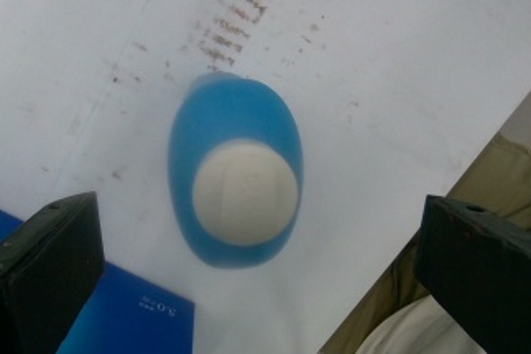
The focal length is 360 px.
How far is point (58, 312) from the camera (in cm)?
7.7
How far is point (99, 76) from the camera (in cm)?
27.7
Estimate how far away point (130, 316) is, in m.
0.28
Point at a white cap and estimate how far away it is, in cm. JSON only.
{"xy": [245, 191], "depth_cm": 10.0}
